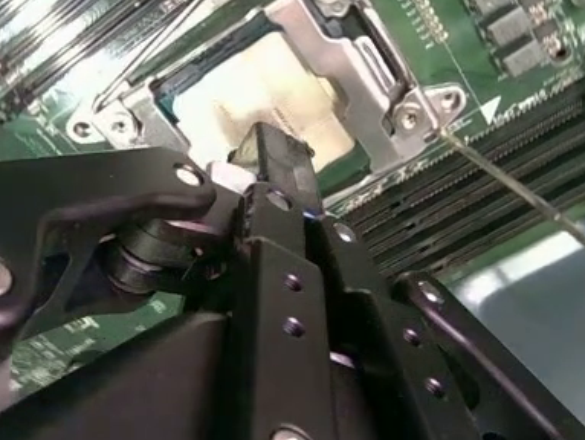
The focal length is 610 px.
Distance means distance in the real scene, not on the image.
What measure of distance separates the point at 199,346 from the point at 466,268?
15.4cm

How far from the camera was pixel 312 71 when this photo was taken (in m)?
0.161

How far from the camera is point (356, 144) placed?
0.185m

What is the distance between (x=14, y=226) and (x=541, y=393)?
89mm

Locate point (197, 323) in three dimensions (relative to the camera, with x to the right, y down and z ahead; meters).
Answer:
(-0.013, 0.014, 0.085)

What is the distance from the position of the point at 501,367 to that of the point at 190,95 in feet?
0.349

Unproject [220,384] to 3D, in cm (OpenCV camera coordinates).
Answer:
(-0.9, 2.0, 7.6)

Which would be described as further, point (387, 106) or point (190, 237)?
point (387, 106)

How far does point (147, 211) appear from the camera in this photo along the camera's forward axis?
10.3cm

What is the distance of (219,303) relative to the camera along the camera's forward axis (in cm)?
9.9

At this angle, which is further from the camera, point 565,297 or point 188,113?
point 565,297

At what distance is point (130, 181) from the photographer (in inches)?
3.93

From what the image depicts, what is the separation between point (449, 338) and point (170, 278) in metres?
0.052

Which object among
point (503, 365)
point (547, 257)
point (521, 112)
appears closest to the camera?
point (503, 365)

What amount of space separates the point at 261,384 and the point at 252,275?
2.3 centimetres

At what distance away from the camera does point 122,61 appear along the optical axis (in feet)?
0.550

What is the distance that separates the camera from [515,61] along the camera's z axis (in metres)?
0.172

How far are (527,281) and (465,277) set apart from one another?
2.0 cm

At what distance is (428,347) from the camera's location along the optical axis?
0.098 meters

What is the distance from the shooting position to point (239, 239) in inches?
4.26

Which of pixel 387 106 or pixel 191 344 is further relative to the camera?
pixel 387 106

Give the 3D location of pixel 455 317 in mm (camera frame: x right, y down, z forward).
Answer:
(31, 18, 120)

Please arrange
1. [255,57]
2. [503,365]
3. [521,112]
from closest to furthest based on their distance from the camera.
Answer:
[503,365]
[255,57]
[521,112]
